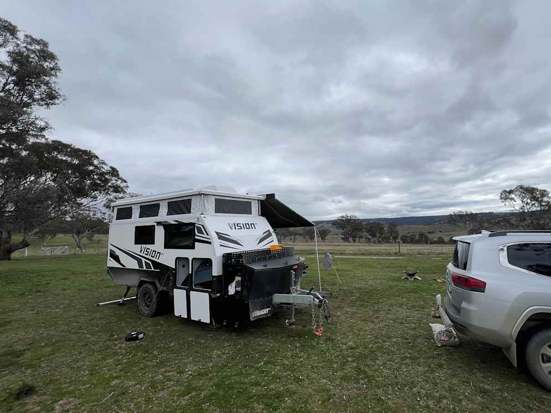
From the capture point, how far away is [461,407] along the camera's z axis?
3.29 metres

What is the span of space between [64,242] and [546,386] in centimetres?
8194

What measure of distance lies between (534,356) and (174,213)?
690 cm

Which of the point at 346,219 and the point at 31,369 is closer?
the point at 31,369

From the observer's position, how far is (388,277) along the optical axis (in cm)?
1209

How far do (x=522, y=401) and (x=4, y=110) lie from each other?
1956cm

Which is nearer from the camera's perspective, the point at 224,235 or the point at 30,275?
the point at 224,235

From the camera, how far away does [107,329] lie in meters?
6.91

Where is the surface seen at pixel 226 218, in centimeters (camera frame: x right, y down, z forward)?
(-106, 26, 685)

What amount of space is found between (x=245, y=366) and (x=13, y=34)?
19.8 meters

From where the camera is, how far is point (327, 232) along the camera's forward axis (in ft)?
233

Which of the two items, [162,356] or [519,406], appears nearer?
[519,406]

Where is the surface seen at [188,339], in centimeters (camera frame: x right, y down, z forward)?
(-163, 258, 607)

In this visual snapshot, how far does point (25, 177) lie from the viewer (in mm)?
25554

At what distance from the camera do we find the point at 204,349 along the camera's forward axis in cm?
554

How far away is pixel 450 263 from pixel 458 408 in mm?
2306

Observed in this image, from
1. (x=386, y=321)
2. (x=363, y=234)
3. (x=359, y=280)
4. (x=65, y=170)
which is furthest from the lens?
(x=363, y=234)

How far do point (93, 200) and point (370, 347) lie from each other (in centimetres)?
3309

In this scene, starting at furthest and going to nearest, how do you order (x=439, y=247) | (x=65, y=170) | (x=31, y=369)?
1. (x=439, y=247)
2. (x=65, y=170)
3. (x=31, y=369)

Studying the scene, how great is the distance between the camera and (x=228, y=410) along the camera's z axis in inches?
141

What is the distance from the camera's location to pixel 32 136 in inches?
655

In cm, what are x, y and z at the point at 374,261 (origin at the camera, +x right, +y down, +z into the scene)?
(646, 356, 1857)

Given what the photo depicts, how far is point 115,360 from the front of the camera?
5272 mm
